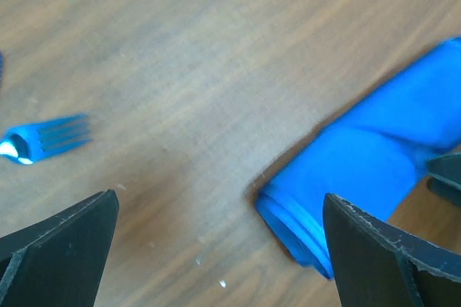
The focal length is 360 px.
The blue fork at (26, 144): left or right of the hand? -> Left
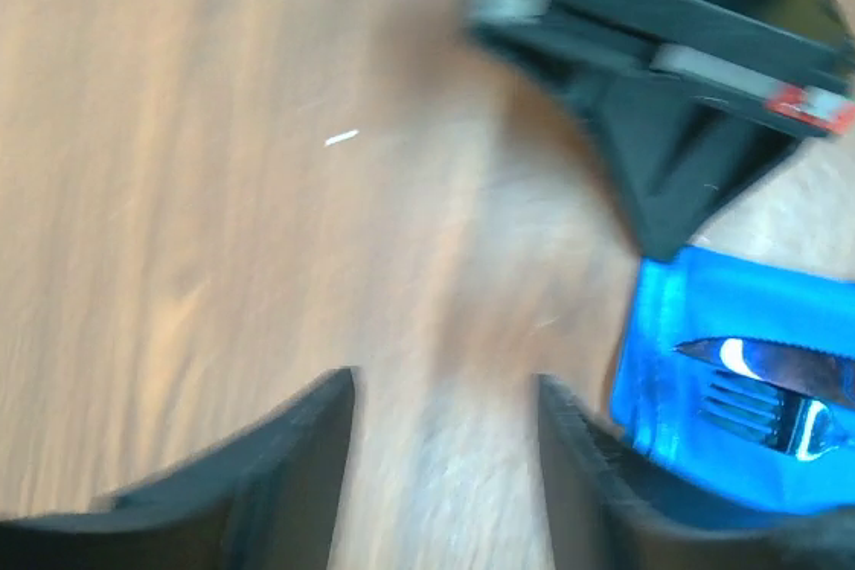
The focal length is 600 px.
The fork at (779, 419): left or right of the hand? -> Right
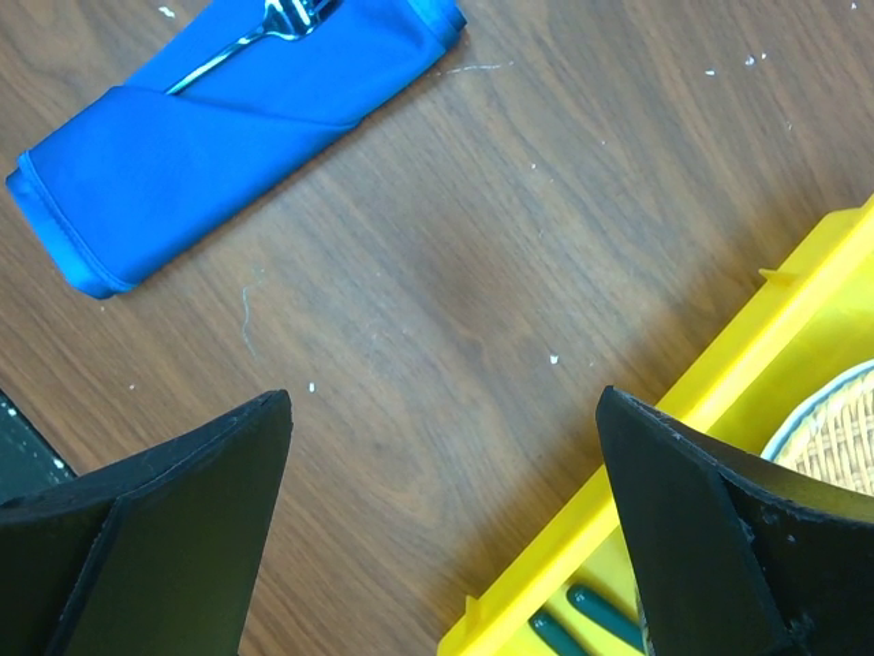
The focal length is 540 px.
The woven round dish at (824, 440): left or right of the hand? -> Right
